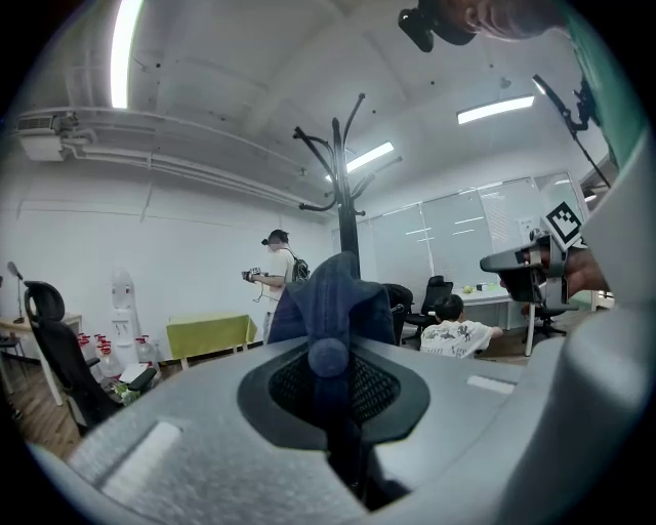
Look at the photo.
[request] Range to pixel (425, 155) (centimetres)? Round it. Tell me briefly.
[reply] Pixel (425, 155) has a depth from the camera of 256 centimetres.
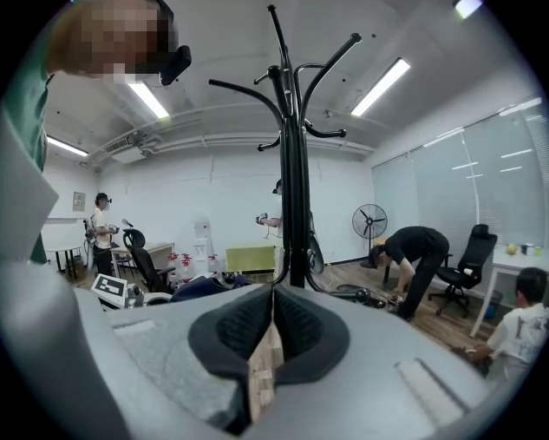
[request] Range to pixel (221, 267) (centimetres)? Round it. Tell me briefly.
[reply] Pixel (221, 267) has a depth from the camera of 265 centimetres.
